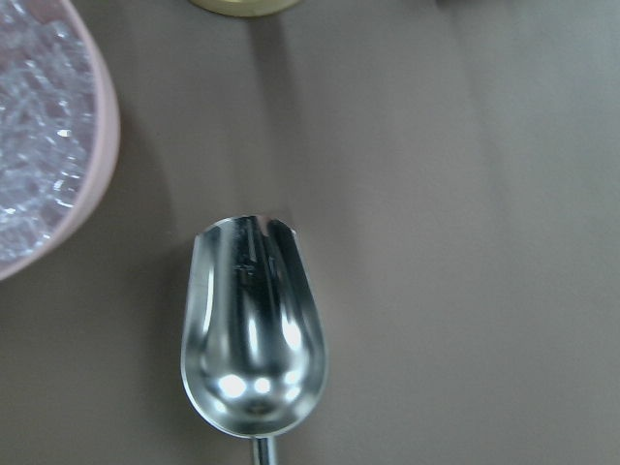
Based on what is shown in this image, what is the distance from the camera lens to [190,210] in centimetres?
33.4

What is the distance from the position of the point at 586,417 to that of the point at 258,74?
36.5cm

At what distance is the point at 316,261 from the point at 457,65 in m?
0.181

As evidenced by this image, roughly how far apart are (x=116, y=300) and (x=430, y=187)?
25.0cm

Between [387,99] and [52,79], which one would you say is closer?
[52,79]

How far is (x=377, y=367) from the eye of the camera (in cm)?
34.3

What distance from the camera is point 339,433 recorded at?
0.344 meters

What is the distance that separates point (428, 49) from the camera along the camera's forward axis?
0.335 meters

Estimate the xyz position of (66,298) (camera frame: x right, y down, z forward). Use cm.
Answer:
(-18.2, 5.1, 33.3)

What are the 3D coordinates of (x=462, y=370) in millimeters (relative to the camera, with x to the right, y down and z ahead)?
(116, 107, 344)

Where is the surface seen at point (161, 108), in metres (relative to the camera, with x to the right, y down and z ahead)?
(-0.111, -0.091, 0.330)

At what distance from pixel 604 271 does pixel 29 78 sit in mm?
430

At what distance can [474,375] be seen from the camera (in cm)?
34.5

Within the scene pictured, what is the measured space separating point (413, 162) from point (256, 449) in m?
0.231

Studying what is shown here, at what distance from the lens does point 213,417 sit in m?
0.294

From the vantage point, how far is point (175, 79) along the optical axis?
330 millimetres

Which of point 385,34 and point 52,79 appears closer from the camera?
point 52,79

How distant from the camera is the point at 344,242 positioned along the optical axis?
33.8 centimetres

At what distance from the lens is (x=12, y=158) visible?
0.285m

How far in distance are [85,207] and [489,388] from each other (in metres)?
0.312

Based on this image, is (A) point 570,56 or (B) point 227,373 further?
(A) point 570,56
